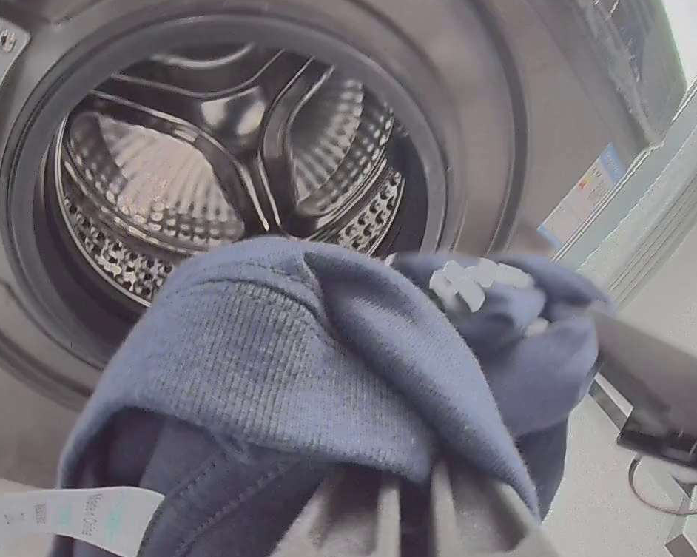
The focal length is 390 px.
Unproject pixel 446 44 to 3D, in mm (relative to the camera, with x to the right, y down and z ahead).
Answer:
(58, -143, 202)

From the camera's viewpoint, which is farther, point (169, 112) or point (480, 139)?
point (169, 112)

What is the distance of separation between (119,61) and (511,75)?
9.47 inches

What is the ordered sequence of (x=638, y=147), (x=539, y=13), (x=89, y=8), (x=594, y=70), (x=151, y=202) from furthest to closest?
(x=151, y=202) → (x=638, y=147) → (x=594, y=70) → (x=539, y=13) → (x=89, y=8)

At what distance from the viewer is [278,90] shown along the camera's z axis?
452 millimetres

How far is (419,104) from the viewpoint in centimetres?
22.6

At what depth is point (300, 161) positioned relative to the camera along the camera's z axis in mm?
541

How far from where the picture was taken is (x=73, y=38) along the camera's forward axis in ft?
0.489

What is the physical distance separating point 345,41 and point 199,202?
0.408m

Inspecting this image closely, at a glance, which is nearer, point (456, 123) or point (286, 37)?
point (286, 37)

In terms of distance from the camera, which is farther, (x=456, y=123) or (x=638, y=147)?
(x=638, y=147)

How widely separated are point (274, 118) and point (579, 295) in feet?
1.481

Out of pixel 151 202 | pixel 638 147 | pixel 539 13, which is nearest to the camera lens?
pixel 539 13

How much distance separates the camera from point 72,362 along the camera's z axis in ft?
0.946

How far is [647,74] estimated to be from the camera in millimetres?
240

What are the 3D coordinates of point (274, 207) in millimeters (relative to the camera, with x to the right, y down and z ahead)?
(-115, -106, 579)

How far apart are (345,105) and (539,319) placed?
470mm

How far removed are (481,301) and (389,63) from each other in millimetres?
162

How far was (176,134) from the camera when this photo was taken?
1.525 ft

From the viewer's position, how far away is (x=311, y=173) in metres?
0.562

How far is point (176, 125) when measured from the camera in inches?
17.97

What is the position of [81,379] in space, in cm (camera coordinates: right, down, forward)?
(-23.0, 9.3, 30.4)

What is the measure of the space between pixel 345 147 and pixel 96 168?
0.350 m
